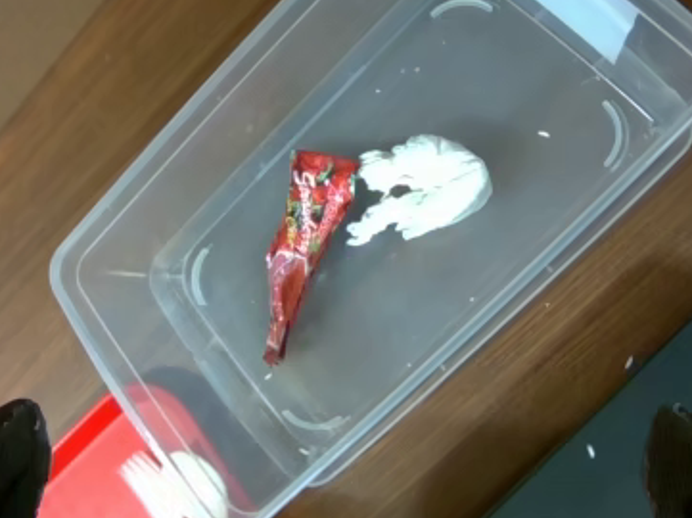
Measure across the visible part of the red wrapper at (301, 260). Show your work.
Actual size ~ 13.4 cm
Edges: (275, 363), (328, 155)
Apparent size = sqrt((328 - 275)**2 + (363 - 155)**2) = 215 px
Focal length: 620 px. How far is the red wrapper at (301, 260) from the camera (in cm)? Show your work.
Depth = focal length * actual size / apparent size = 620 * 13.4 / 215 = 38.6 cm
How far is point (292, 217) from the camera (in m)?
0.391
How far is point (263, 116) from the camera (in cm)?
38.6
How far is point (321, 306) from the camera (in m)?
0.396
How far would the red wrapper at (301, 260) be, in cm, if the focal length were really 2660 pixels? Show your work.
Depth = focal length * actual size / apparent size = 2660 * 13.4 / 215 = 165.8 cm
